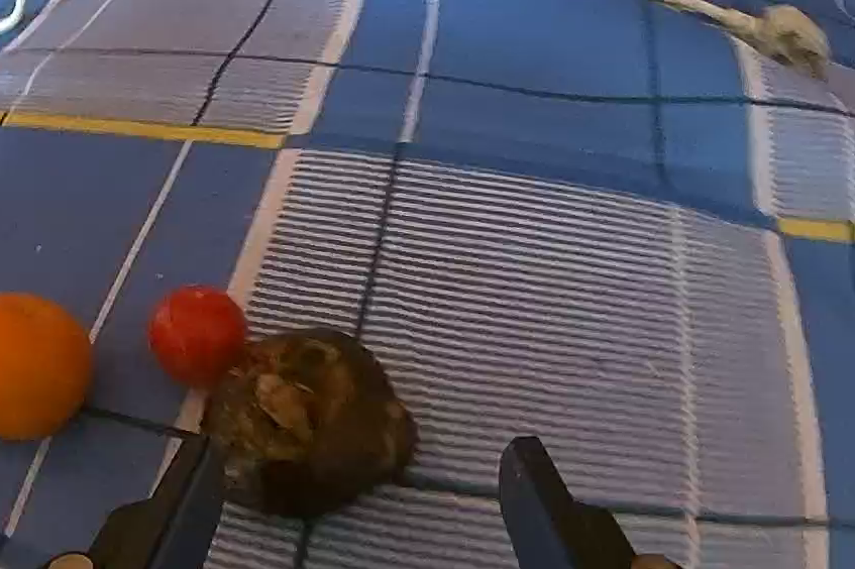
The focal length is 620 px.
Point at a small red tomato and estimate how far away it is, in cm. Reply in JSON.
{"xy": [198, 333], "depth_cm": 14.6}
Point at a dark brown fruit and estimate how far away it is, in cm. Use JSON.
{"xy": [314, 417], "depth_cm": 12.7}
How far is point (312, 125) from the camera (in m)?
0.214
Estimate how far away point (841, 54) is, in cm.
24.4
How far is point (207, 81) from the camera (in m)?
0.232
